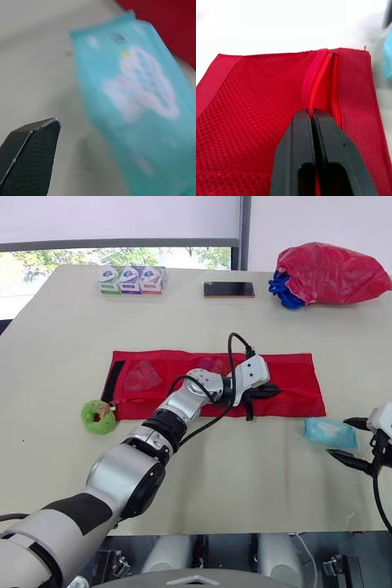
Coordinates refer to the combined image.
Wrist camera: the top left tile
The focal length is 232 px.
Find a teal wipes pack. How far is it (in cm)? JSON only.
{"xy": [146, 119], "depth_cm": 9.6}
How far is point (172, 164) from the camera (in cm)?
8.9
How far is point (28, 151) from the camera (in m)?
0.07
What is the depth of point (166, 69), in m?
0.11
